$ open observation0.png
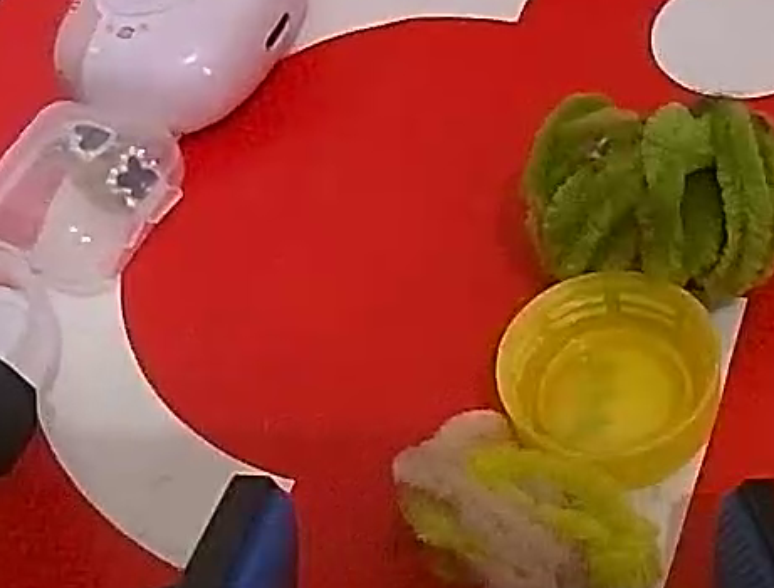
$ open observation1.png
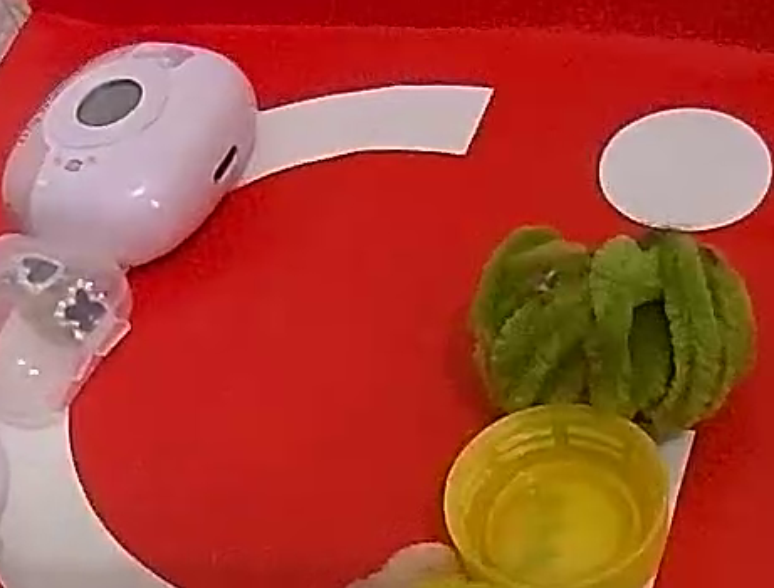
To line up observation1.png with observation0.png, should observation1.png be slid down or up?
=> up
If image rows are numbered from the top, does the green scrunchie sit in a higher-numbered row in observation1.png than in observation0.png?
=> yes
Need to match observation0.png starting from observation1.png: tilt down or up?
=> down
